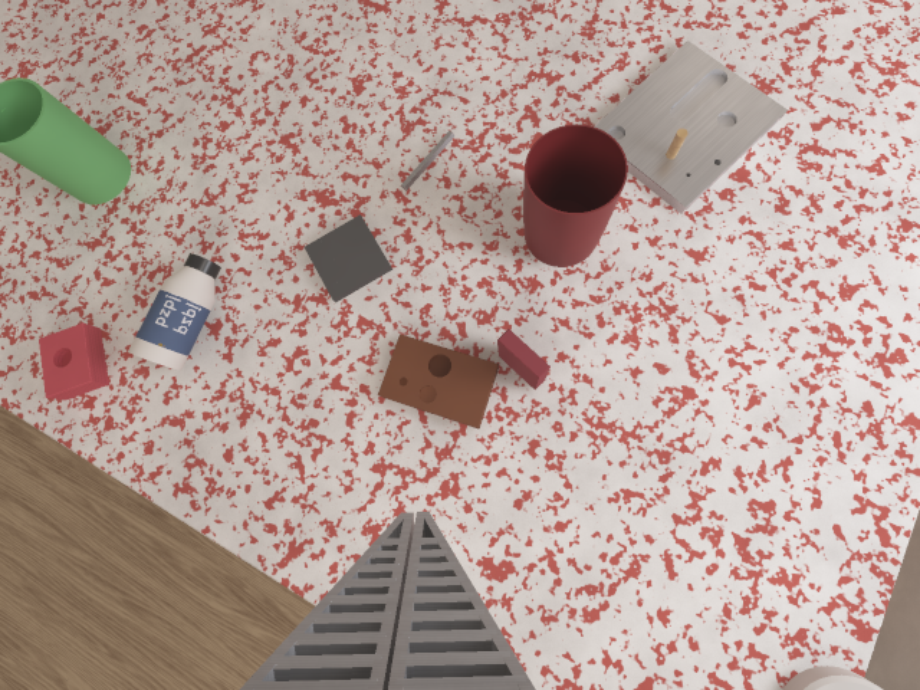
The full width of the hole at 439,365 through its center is 2.1 centimetres.
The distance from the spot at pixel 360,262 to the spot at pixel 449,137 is 16.0 centimetres.
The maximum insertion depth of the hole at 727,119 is 0.5 centimetres.
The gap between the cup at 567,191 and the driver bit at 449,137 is 11.5 centimetres.
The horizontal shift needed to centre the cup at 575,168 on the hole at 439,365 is 17.5 centimetres.
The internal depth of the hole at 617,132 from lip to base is 0.6 centimetres.
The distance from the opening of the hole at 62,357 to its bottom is 1.0 centimetres.
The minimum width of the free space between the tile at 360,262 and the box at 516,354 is 13.7 centimetres.
